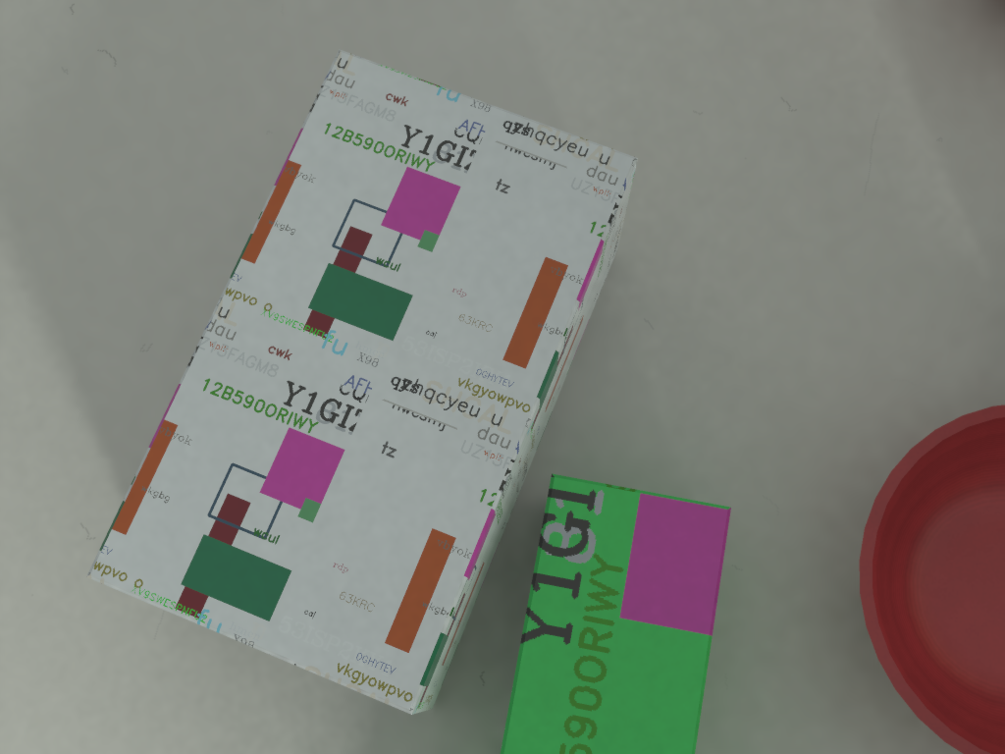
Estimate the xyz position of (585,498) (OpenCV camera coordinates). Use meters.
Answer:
(0.019, 0.028, 0.279)

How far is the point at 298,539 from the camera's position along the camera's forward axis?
254 mm

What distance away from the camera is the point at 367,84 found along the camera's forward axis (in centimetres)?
27.8

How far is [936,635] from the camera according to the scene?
303 mm

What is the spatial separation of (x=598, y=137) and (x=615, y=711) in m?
0.157

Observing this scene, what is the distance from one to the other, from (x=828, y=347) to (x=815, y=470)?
0.110ft

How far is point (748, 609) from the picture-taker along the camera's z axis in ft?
1.015

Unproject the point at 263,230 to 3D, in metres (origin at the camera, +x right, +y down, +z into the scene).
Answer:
(-0.053, -0.032, 0.270)

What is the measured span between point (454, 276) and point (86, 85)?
0.481ft

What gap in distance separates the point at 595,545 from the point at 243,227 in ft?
0.442

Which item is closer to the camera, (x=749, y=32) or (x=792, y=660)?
(x=792, y=660)

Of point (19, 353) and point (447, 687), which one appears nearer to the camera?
point (447, 687)

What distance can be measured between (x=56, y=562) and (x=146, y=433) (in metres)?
0.039

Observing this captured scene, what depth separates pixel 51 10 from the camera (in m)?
0.353

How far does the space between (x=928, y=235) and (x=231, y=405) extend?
19.3 centimetres

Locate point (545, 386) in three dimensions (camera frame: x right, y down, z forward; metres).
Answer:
(0.009, 0.002, 0.262)

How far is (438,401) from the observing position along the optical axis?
26.0cm

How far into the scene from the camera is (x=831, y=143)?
34.0 cm

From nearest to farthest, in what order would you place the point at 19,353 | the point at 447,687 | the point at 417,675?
1. the point at 417,675
2. the point at 447,687
3. the point at 19,353

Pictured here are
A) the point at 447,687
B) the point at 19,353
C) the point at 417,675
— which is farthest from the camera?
the point at 19,353

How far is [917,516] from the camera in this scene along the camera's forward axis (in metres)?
0.305

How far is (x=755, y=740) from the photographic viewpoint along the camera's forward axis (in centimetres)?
30.2
